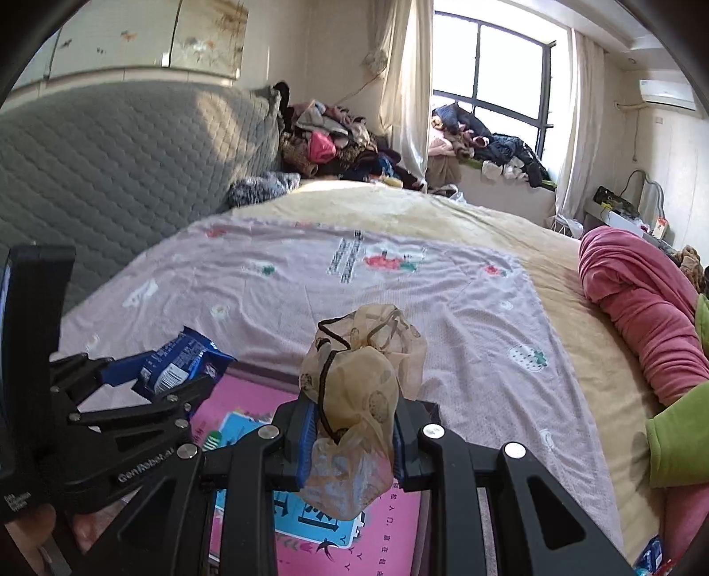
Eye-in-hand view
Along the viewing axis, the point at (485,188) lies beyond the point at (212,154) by 1312 mm.
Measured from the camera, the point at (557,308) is 512 mm away.
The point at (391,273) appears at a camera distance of 545 mm.
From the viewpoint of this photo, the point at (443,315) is 432 mm away.
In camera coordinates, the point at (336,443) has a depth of 88 mm.
